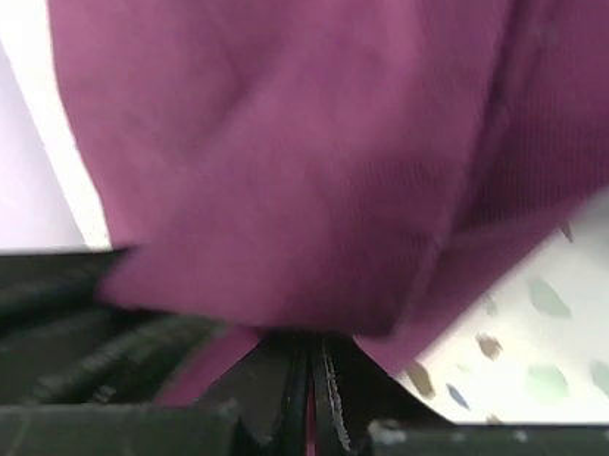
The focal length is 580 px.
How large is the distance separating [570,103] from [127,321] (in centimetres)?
10.1

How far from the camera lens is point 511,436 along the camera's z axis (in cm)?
3.2

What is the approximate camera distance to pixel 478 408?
218 mm

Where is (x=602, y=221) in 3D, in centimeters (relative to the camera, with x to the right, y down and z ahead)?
(7.5, -0.2, 14.4)

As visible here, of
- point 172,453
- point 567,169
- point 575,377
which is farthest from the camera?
point 575,377

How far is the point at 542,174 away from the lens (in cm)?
11.0

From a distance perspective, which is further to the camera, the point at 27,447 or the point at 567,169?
the point at 567,169

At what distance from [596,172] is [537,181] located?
0.036 feet

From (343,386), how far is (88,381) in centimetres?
6.3

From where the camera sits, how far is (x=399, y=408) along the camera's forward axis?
0.260ft

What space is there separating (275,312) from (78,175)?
0.543 meters

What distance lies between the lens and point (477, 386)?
21.4 centimetres

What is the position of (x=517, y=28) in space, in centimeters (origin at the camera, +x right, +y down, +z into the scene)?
(3.7, -3.5, 10.0)

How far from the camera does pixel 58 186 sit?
2.469ft

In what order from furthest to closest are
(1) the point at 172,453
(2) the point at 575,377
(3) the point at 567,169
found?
(2) the point at 575,377, (3) the point at 567,169, (1) the point at 172,453

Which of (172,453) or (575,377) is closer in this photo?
(172,453)

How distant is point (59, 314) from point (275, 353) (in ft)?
0.171

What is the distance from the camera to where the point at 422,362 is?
0.236 meters

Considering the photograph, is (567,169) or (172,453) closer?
(172,453)

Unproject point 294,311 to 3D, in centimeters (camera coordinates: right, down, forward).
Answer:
(-0.2, 1.6, 11.0)

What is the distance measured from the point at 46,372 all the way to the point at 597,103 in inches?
4.60

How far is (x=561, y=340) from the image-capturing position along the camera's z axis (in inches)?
6.74

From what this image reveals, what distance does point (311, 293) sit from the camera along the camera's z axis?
10.8 centimetres
